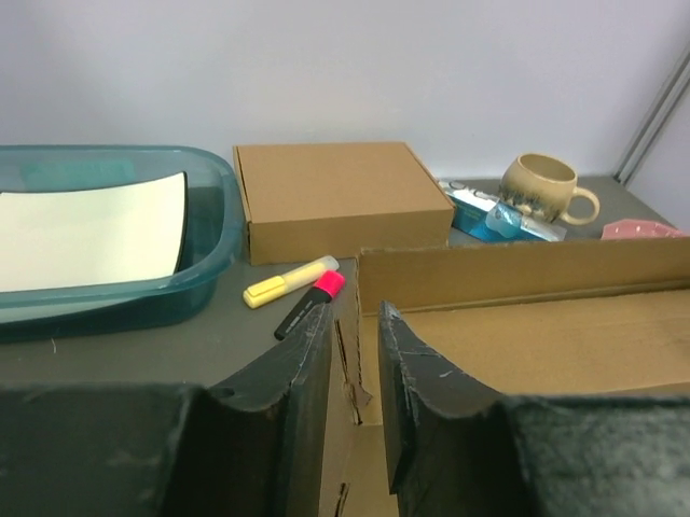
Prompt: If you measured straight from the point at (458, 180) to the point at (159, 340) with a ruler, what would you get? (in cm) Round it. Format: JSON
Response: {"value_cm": 53}

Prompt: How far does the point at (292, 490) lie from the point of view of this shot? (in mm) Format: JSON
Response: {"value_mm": 68}

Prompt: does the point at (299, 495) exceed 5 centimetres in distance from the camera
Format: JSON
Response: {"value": true}

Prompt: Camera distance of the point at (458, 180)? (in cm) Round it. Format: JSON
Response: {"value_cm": 72}

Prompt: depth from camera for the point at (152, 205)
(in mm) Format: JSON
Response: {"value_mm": 490}

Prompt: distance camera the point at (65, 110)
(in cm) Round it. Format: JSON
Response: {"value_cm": 53}

